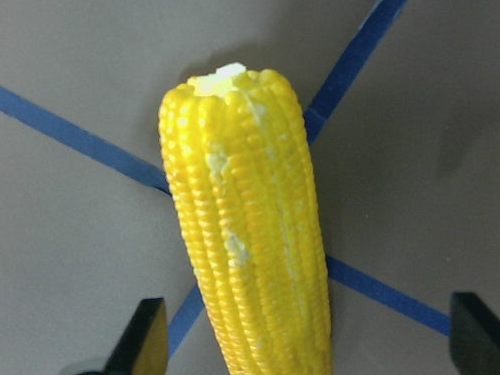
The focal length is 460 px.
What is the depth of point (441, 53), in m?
0.19
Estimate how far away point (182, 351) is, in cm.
22.8
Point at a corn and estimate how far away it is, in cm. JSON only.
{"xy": [235, 152], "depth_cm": 14.7}
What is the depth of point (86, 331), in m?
0.22
